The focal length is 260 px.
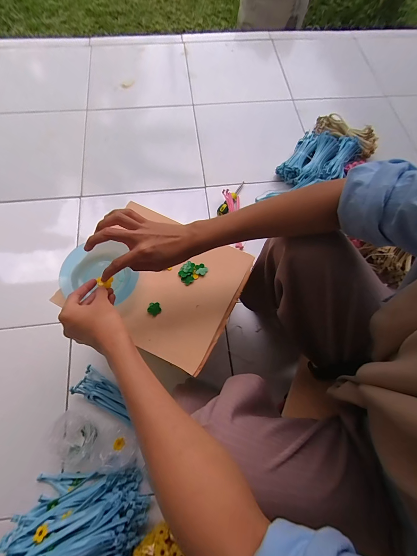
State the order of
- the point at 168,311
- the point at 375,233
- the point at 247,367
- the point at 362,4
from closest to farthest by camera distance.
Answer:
the point at 375,233, the point at 168,311, the point at 247,367, the point at 362,4

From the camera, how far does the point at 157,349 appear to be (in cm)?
42.2

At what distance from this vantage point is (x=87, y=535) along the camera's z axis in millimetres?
447

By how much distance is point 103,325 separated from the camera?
286 mm

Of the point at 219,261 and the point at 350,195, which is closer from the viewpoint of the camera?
the point at 350,195

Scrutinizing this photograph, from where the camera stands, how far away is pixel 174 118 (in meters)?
1.06

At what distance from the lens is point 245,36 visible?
107.0 centimetres

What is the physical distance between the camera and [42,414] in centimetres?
60.1

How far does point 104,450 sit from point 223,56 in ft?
4.71

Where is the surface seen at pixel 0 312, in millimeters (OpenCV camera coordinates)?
(-597, 98, 739)

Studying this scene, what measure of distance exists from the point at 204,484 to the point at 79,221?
2.675ft

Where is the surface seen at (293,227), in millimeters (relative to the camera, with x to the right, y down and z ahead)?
(112, -66, 339)

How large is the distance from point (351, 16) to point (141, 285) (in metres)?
2.16

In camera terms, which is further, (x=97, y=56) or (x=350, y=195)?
(x=97, y=56)

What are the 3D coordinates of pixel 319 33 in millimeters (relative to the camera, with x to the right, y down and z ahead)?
(478, -1052, 1108)

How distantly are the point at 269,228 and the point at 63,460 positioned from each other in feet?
2.07

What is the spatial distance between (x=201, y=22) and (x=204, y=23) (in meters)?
0.02

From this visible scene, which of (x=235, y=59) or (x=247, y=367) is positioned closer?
(x=247, y=367)

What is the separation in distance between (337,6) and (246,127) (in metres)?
1.21

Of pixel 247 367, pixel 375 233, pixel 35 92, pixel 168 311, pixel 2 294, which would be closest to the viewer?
pixel 375 233

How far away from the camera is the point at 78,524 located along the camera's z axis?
17.98 inches

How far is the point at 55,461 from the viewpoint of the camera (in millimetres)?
552

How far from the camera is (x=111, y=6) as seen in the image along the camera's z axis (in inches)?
58.45
